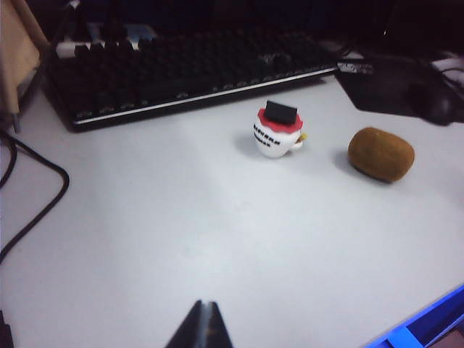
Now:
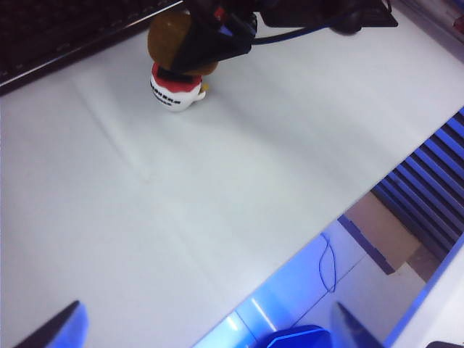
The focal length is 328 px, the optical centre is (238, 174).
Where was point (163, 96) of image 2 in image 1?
[265, 135]
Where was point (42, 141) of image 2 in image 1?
[148, 160]
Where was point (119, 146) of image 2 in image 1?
[216, 176]
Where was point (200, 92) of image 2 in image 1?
[297, 141]
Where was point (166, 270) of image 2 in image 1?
[252, 299]
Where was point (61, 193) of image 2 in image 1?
[156, 204]
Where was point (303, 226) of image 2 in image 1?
[417, 289]
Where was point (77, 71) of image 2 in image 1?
[188, 117]
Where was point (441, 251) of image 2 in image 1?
out of view
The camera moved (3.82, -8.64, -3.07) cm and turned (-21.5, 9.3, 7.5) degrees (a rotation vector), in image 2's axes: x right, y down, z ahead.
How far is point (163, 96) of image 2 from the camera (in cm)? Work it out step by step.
Match in image 1: (265, 135)
Lens distortion: small
Corrected for the turn = (265, 135) rotated by (21.5, -9.3, -7.5) degrees = (196, -3)
Parallax in y = -3 − 96 = -99 px
Pixels from centre = -3 − 174 = -177 px
Depth = (focal length × move down − pixels from centre × move ahead) ÷ parallax = (328 × (-8.64) − (-177) × (-3.07)) ÷ (-99) = (-2833.92 − 543.39) ÷ (-99) = -3377.31 ÷ (-99) = 34.1 cm
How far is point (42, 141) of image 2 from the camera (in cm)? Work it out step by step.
Match in image 1: (148, 160)
Lens distortion: small
Corrected for the turn = (148, 160) rotated by (21.5, -9.3, -7.5) degrees = (66, 41)
Parallax in y = 41 − 141 = -100 px
Pixels from centre = 41 − 174 = -133 px
Depth = (focal length × move down − pixels from centre × move ahead) ÷ parallax = (328 × (-8.64) − (-133) × (-3.07)) ÷ (-100) = (-2833.92 − 408.31) ÷ (-100) = -3242.23 ÷ (-100) = 32.4 cm
